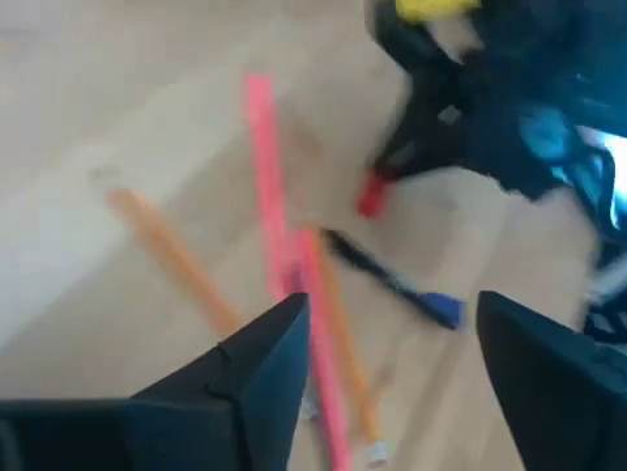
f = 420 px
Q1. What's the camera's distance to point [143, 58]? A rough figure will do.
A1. 25 centimeters.

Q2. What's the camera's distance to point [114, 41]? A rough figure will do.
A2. 24 centimeters.

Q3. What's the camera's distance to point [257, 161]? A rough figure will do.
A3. 28 centimeters.

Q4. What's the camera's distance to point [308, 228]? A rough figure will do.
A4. 29 centimeters.

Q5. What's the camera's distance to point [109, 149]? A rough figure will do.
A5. 23 centimeters.

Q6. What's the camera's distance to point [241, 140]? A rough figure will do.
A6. 28 centimeters.

